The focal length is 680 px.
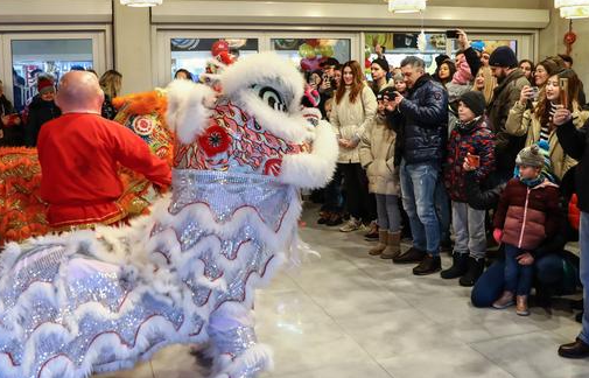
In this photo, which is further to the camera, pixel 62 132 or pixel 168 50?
pixel 168 50

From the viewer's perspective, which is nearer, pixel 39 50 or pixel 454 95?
pixel 454 95

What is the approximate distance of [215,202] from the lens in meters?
2.30

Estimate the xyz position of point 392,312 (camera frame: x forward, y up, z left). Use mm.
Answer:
(4025, -729, -580)

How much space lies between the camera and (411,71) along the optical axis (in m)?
4.74

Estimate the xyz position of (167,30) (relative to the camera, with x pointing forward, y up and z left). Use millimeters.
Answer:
(7542, 1767, 1422)

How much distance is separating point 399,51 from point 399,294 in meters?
4.73

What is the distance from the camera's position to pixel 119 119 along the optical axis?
3.90m

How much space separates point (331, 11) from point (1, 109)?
3682 mm

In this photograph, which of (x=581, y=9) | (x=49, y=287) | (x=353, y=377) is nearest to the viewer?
(x=49, y=287)

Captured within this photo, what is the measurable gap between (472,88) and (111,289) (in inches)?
155

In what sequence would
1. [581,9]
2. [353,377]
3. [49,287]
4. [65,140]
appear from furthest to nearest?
[581,9], [353,377], [65,140], [49,287]

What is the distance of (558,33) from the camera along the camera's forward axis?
28.3 feet

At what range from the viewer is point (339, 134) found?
5.75m

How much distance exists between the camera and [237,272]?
2.31m

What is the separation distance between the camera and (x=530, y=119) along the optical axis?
4547mm

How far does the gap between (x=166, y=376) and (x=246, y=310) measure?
1045mm

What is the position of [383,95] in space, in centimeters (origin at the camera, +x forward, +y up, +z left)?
(479, 66, -62)

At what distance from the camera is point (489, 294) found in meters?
4.05

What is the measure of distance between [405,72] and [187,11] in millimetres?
3310

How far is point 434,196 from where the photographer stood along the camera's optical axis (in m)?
4.97

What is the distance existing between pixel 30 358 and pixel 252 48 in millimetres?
6276
